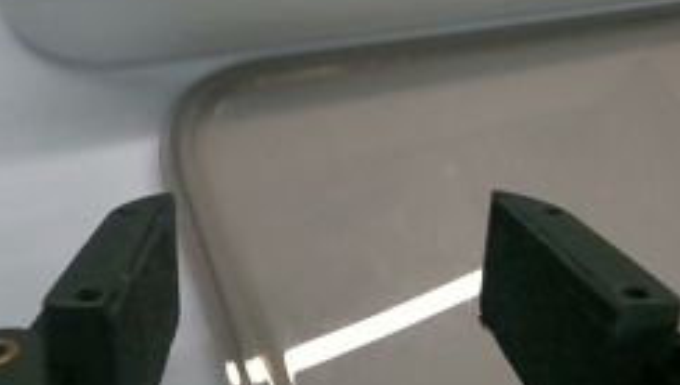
range to pixel column 243, row 319 = 139 mm
camera depth of pixel column 62, row 252 = 135 mm
dist pixel column 458, row 210 to pixel column 316, row 93 = 54 mm
pixel column 51, row 316 camera distance = 65 mm
